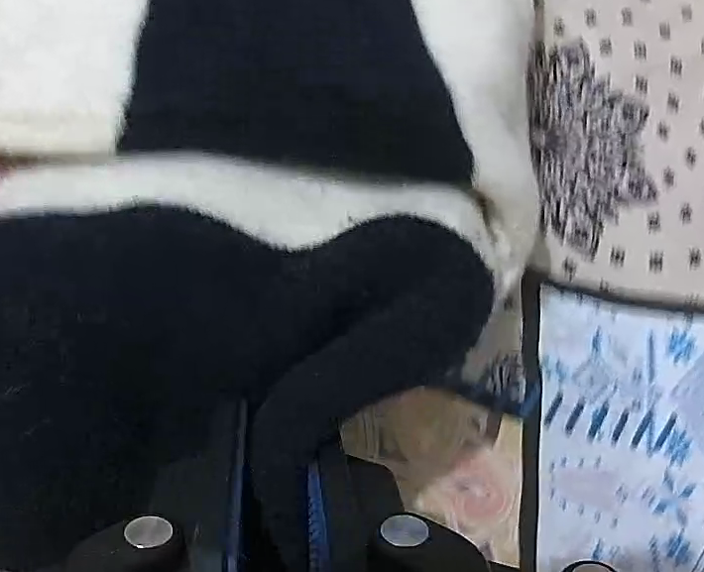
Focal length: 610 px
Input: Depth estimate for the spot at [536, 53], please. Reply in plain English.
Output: Depth: 25.4 centimeters.
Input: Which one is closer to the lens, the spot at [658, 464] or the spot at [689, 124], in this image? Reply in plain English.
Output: It looks like the spot at [658, 464] is nearer.
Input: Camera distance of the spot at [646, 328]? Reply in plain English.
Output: Looks like 21.2 centimeters.
